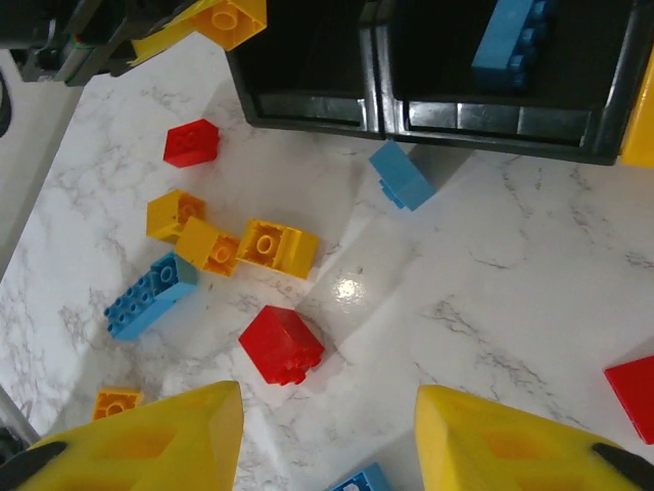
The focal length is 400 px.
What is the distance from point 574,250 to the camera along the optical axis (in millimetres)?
207

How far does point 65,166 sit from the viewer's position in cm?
50.9

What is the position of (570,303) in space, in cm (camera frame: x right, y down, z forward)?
(12.4, 2.8, 20.2)

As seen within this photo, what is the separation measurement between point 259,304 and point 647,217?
9.46 inches

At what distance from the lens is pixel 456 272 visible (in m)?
0.235

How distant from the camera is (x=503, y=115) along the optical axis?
0.200 metres

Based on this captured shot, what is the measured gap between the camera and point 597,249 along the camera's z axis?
20.2cm

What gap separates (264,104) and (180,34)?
0.099m

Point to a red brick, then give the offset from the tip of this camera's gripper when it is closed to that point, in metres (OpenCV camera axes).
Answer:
(281,345), offset (-0.028, 0.023, 0.153)

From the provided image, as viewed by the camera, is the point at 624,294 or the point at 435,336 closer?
the point at 624,294

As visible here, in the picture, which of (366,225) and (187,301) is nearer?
(366,225)

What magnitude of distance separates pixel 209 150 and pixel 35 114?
371mm

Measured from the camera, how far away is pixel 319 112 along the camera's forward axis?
0.875ft

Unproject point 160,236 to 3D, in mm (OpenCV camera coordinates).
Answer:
(-141, -10, 341)

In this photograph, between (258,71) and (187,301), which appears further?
(187,301)

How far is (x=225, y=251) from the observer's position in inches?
12.25

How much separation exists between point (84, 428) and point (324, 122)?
0.760ft

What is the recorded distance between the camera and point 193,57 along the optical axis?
0.423m
